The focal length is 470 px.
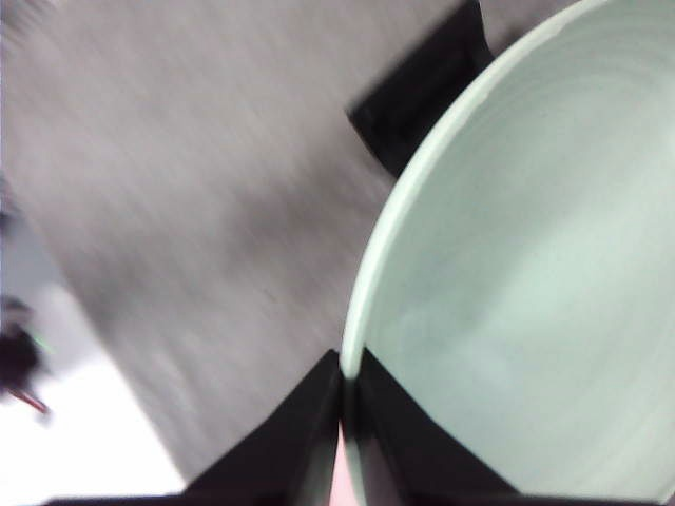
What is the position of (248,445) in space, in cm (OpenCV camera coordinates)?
(-1.6, 3.2, 7.8)

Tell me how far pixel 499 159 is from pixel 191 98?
16.02 inches

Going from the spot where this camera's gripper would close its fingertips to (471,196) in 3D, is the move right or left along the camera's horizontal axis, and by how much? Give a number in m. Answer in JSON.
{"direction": "right", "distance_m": 0.036}

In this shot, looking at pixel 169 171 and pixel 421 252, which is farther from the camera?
pixel 169 171

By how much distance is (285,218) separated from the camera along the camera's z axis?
1.362 ft

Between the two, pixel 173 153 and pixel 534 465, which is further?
pixel 173 153

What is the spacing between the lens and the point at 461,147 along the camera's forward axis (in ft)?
0.412

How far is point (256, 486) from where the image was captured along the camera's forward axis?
0.222 ft

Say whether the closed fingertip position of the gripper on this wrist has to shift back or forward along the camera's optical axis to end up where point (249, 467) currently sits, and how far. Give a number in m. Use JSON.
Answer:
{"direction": "back", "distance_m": 0.051}

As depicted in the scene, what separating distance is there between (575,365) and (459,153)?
0.095 meters

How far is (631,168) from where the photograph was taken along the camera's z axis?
16.1cm

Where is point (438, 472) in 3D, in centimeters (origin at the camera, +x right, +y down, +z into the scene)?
(1.4, 3.2, 7.0)

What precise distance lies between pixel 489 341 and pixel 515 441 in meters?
0.036

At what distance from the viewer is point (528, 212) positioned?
0.152 metres

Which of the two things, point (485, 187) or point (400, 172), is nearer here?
point (485, 187)

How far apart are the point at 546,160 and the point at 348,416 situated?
0.316ft

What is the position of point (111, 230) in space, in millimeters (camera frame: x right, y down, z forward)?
(-230, -21, 469)

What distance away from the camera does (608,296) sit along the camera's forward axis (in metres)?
0.171

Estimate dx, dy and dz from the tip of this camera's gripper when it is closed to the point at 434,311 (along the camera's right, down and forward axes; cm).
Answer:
(2.6, -1.1, 2.4)

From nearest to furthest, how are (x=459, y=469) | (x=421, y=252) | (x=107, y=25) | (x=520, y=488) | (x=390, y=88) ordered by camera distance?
(x=459, y=469) < (x=421, y=252) < (x=520, y=488) < (x=390, y=88) < (x=107, y=25)

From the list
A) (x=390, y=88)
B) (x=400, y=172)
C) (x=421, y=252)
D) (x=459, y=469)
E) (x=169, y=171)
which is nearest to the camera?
(x=459, y=469)

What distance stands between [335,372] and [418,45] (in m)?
0.289

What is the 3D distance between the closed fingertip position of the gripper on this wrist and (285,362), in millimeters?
279

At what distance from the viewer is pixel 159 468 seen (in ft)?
1.328

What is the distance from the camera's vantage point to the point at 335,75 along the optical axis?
427 millimetres

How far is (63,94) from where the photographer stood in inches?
20.68

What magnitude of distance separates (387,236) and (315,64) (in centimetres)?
37.7
